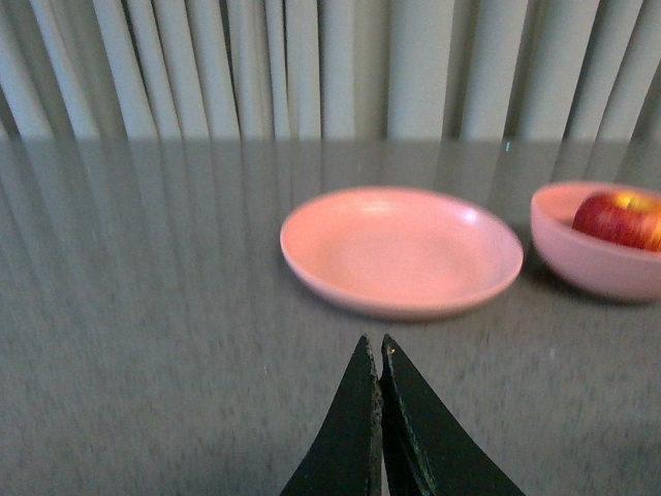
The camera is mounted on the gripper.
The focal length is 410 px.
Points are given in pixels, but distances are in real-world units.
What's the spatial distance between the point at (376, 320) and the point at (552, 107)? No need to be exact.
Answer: 60 cm
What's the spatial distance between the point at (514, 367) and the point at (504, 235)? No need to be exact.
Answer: 13 cm
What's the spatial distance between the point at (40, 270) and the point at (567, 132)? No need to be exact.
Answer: 80 cm
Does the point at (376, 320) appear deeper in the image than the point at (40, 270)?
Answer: no
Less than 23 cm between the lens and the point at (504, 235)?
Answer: no
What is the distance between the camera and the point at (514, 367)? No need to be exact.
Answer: 25 cm
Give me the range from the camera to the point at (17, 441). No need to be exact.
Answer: 21 cm
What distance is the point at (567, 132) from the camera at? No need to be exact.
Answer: 73 cm
